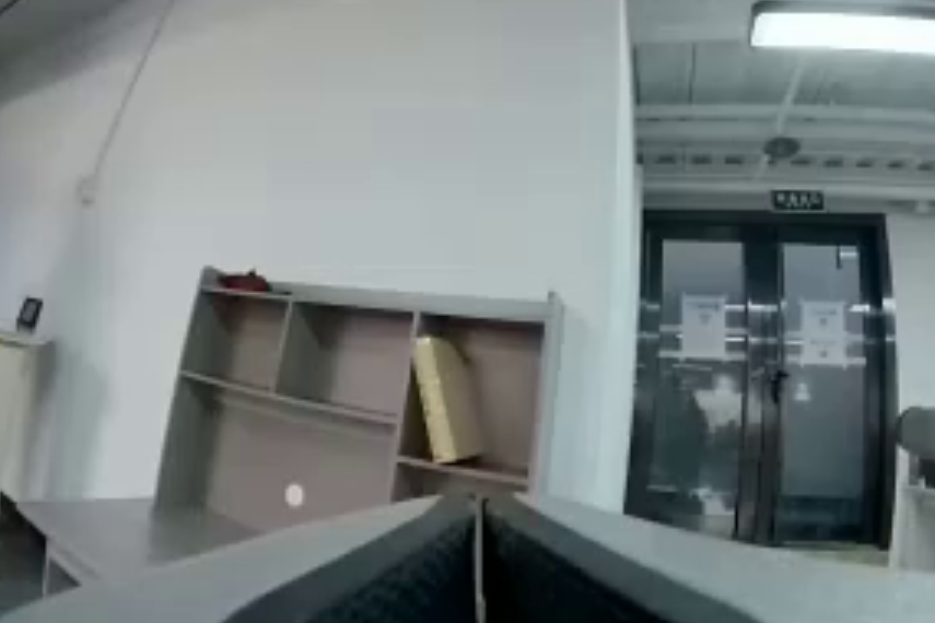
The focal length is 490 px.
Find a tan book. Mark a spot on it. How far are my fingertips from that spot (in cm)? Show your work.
Where the fingertips would meet: at (511, 482), depth: about 11.0 cm
Tan book: at (444, 378), depth: about 89.1 cm
Ahead = object depth - fingertip depth = 89.1 - 11.0 = 78.1 cm
Right of the fingertips: about -6.8 cm
Down from the fingertips: about 17.4 cm
Distance = sqrt(ahead^2 + right^2 + down^2) = sqrt(78.1^2 + (-6.8)^2 + 17.4^2) = 80.3 cm
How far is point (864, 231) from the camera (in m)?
3.21
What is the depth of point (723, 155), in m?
3.17
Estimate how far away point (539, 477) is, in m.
0.82
